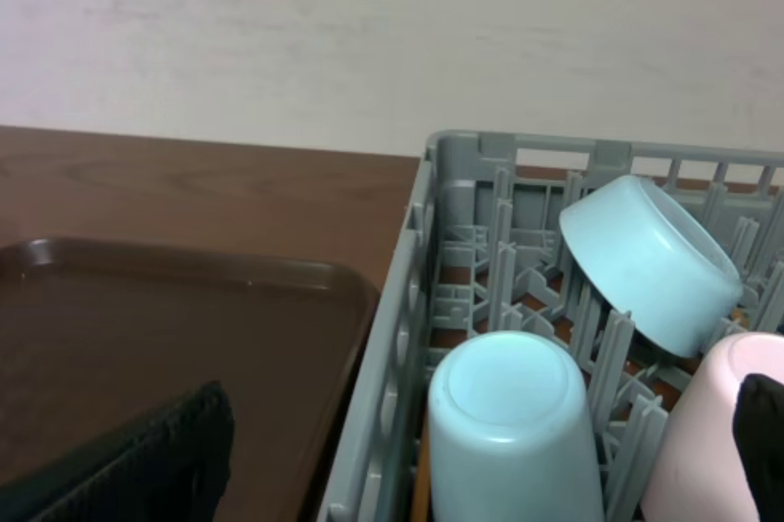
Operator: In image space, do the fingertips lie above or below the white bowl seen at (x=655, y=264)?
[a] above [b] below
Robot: [b]
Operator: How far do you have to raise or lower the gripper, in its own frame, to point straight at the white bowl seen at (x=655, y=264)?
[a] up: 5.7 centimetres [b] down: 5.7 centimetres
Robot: [b]
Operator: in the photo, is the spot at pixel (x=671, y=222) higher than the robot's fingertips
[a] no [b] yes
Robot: [b]
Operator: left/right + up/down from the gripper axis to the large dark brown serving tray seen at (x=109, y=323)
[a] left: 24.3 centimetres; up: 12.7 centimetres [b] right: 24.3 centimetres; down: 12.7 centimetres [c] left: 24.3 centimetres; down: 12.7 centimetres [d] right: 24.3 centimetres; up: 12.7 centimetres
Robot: [c]
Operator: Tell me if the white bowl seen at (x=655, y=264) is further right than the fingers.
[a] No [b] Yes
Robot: [b]
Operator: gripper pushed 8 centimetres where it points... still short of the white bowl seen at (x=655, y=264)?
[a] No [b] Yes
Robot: [b]
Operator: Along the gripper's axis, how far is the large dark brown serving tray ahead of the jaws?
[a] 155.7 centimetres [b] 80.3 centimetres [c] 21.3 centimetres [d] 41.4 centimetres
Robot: [c]
